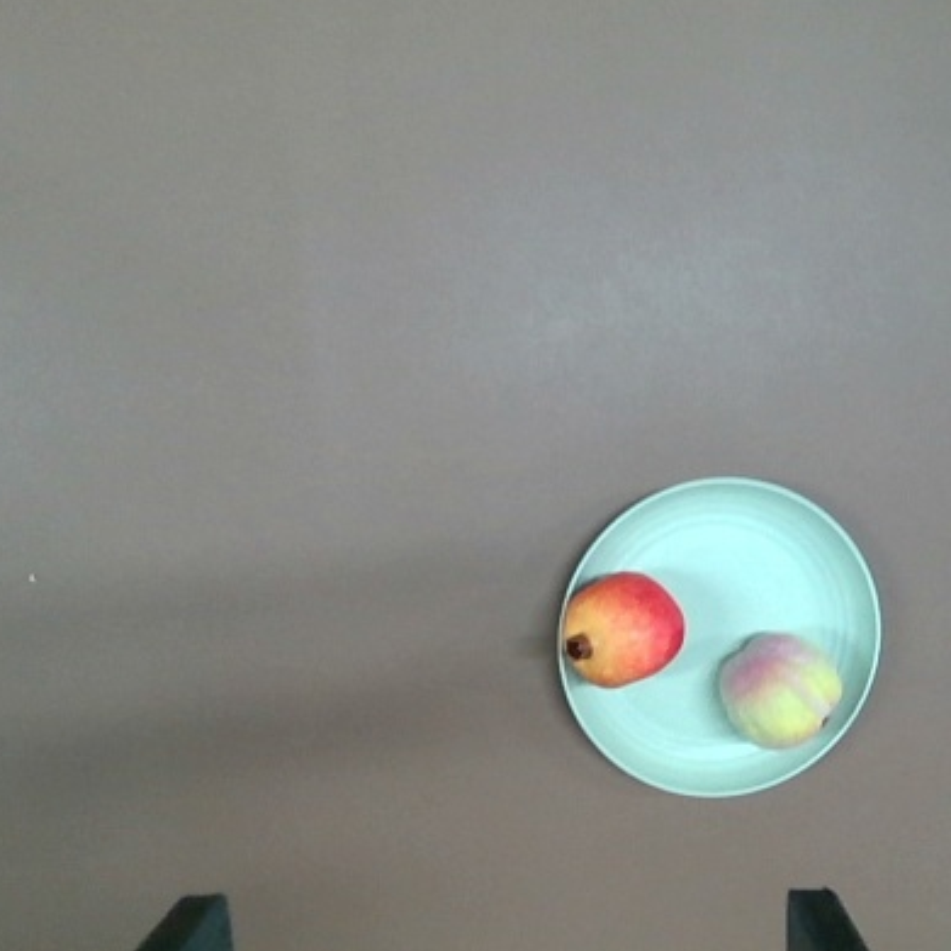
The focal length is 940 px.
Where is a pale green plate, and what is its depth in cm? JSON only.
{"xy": [752, 560], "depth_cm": 65.8}
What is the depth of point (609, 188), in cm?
61.8
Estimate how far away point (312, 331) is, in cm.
62.2
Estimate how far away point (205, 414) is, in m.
0.626
